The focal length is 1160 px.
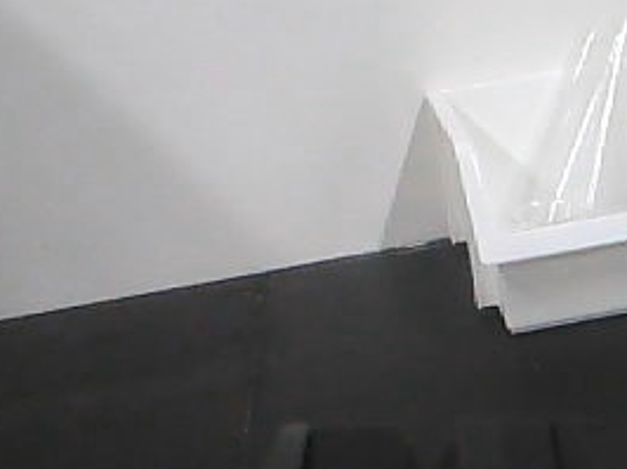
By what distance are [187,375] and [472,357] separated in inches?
6.90

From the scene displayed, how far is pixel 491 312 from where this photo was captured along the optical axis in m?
0.719

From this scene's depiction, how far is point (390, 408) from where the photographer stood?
0.621 meters

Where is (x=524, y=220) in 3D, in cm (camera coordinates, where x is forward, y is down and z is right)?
(82.8, -1.0, 15.2)

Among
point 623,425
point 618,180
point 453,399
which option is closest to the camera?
point 623,425

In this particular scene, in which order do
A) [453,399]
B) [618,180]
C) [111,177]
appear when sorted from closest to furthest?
1. [453,399]
2. [618,180]
3. [111,177]

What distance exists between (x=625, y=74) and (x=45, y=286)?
45.0cm

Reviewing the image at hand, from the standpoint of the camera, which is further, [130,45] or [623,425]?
[130,45]

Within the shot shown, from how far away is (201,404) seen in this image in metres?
0.675

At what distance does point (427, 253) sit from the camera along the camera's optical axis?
0.848 metres

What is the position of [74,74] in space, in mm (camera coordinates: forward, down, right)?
(842, -113, -167)

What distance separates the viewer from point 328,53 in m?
0.840

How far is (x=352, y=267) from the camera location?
2.792 ft

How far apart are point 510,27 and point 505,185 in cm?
11.6

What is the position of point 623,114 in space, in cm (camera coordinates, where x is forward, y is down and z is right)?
(80.6, -8.5, 21.9)

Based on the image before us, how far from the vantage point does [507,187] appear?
0.847 meters

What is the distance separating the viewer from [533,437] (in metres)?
0.108

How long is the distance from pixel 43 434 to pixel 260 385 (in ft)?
0.403

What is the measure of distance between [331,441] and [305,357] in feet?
1.976

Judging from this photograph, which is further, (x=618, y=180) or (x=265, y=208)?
(x=265, y=208)

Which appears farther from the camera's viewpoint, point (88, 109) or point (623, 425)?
point (88, 109)

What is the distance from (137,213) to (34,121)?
0.318ft

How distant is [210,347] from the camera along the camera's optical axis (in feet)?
2.465
